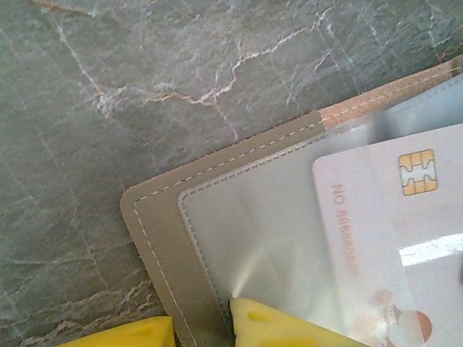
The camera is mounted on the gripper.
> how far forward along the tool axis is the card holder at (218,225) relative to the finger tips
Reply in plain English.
The approach-axis offset between the TCP and the card holder at (218,225) is 0.8 centimeters.
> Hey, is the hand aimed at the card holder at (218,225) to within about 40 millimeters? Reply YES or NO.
YES
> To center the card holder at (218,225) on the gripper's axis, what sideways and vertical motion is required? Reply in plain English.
The alignment correction needed for the card holder at (218,225) in the tool frame is 0.5 centimeters to the right and 2.4 centimeters up.
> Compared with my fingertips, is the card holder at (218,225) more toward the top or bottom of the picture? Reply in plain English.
The card holder at (218,225) is nearer the top of the picture than the fingertips.
